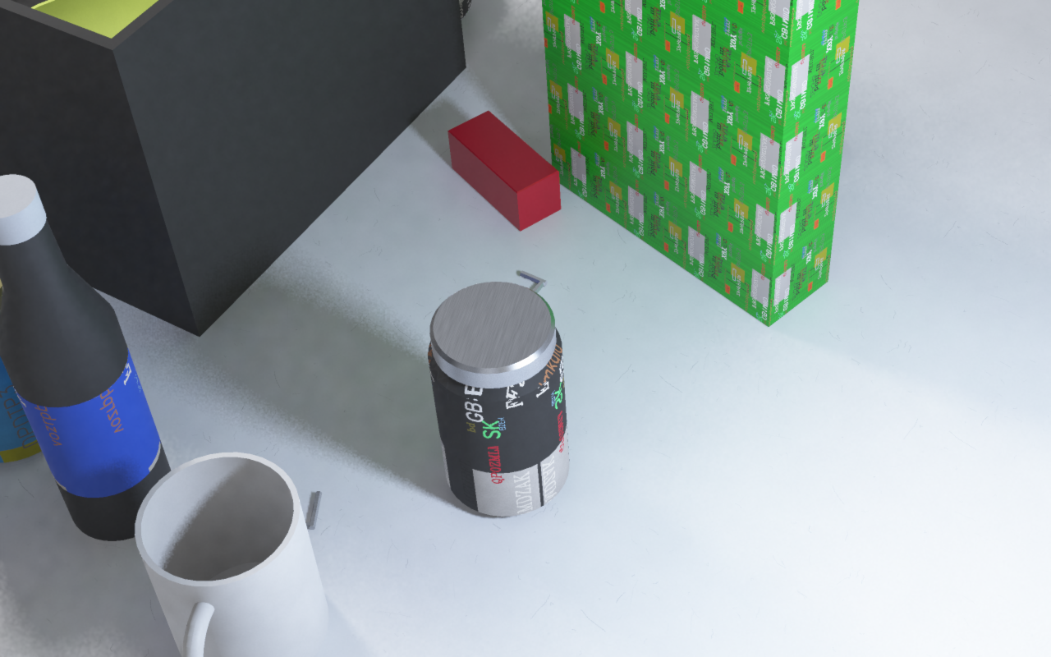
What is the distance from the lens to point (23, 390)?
814 millimetres

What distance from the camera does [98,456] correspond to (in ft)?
2.78

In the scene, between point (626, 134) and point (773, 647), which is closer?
point (773, 647)

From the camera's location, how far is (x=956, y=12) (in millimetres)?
1179

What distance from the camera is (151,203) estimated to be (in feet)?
3.03

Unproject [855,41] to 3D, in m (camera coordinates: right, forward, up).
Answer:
(0.236, 1.163, 0.205)

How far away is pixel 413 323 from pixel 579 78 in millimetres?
181

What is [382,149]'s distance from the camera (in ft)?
3.64

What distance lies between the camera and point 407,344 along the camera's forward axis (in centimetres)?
98.8

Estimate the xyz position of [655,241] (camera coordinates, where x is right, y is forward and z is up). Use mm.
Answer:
(82, 1025, 55)

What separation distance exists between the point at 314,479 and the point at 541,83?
0.37 metres

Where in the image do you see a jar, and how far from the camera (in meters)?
[499,397], 0.817 meters

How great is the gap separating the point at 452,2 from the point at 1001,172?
385mm

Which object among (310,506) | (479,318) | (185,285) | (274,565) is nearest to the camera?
(274,565)

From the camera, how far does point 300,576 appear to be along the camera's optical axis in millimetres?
798

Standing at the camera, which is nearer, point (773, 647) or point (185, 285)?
point (773, 647)

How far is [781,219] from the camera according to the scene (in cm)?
91.8

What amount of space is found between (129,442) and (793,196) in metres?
0.39
